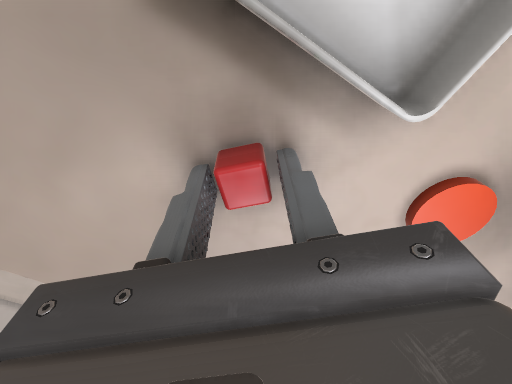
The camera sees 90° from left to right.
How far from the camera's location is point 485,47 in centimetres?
9.5

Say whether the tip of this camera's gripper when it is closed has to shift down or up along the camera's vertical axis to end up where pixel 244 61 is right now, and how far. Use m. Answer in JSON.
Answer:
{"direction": "up", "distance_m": 0.049}

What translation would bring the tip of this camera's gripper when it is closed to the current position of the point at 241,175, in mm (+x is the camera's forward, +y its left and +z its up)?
(-28, 1, -4)

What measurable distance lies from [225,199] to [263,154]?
3.0cm

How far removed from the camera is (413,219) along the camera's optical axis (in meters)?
0.166

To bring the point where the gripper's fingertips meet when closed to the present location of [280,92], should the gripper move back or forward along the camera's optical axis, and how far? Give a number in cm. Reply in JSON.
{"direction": "back", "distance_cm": 2.4}

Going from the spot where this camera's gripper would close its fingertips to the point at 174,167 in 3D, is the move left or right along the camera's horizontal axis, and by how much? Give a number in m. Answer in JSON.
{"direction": "left", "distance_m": 0.042}

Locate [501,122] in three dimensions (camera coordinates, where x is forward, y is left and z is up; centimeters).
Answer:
(14.0, -13.4, 3.8)

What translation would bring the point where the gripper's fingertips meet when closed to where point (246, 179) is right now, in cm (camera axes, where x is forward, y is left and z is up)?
(-2.7, -0.2, -0.6)

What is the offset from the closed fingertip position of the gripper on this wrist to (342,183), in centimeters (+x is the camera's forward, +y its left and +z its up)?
(0.7, -6.0, -0.7)

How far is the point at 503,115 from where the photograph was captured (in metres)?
0.137

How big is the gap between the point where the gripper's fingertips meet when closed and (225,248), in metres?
0.066

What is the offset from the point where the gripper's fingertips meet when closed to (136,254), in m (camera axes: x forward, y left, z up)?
(0.036, 0.082, -0.059)

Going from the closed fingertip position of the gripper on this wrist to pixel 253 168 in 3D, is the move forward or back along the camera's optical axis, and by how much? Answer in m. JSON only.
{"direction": "back", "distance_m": 0.030}

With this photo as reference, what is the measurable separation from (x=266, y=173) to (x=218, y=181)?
2.4cm

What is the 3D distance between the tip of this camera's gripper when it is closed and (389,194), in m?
0.094

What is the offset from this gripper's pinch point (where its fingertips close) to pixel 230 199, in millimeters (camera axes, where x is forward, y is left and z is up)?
(-21, 7, -16)

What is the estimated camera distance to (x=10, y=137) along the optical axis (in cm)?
13.7

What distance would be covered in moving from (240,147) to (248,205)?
32 mm

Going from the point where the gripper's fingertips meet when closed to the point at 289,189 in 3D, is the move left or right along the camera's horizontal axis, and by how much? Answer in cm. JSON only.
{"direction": "right", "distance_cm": 2.1}
